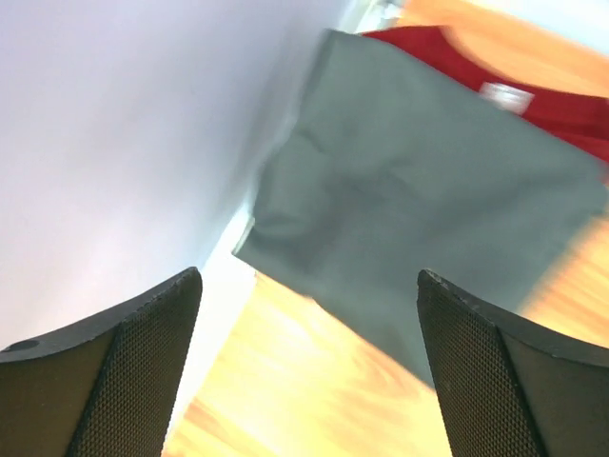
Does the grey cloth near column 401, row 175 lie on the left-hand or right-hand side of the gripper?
right
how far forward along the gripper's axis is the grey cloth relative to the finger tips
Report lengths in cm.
about 14.7 cm
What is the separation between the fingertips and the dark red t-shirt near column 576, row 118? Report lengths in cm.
about 29.1 cm
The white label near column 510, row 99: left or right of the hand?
right
